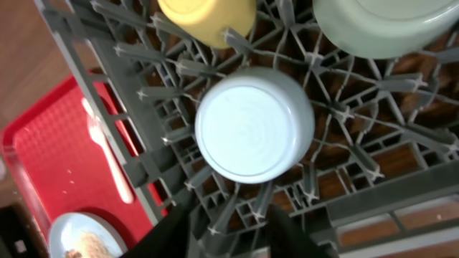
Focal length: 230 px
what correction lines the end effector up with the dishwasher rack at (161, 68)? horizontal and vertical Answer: 0.089 m left, 0.015 m up
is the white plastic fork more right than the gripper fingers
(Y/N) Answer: N
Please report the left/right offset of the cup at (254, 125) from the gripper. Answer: 0.023 m right
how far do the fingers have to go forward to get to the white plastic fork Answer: 0.254 m
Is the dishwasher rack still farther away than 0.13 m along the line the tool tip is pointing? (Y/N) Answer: Y
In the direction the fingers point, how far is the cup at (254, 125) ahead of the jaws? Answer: 0.112 m
